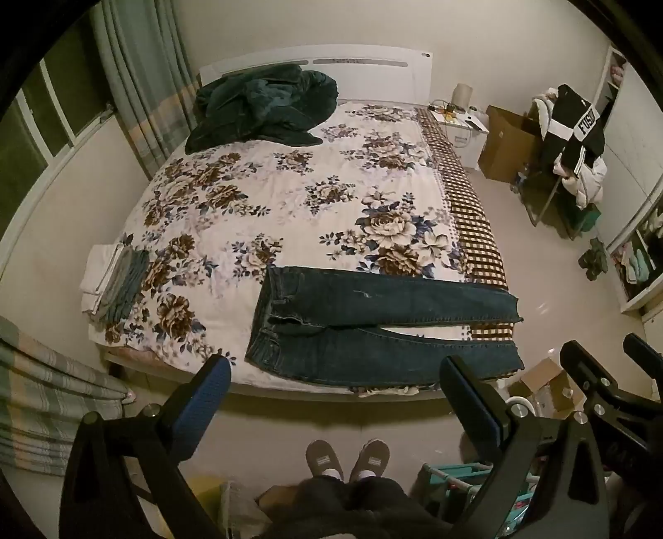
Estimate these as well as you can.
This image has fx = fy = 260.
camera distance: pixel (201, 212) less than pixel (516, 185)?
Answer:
Yes.
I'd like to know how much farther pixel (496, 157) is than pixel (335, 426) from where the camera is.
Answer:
It's 0.66 meters farther away.
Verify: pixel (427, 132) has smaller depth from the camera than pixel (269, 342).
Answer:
No.
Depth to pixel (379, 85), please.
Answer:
Roughly 1.42 meters.
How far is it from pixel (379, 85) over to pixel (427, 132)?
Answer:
About 0.61 meters, straight-line.
